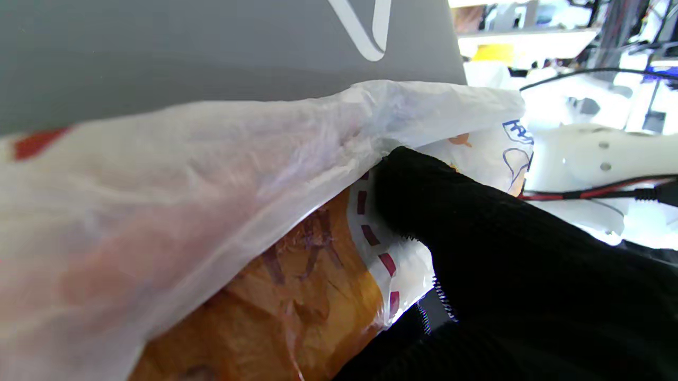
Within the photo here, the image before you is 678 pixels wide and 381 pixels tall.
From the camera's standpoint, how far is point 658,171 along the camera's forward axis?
213 mm

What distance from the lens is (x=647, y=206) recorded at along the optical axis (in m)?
0.219

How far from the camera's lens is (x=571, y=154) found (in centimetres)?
24.7

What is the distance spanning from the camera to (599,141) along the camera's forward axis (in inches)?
9.43

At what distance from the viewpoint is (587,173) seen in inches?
9.41

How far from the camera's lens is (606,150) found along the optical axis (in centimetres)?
23.5

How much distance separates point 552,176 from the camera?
25.6 cm
